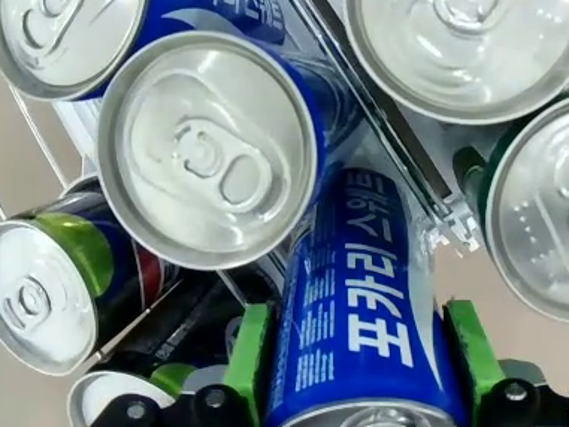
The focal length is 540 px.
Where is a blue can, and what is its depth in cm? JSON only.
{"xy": [366, 414], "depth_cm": 9.9}
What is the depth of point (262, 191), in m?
0.111
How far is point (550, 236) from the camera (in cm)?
11.0
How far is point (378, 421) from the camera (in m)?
0.100
